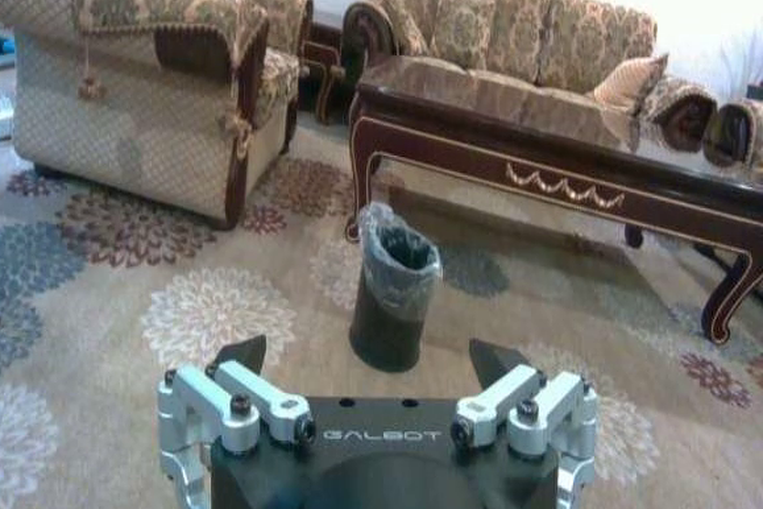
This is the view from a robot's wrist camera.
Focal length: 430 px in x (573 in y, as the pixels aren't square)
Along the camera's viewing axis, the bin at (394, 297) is 1229mm out.
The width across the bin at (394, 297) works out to 224mm.
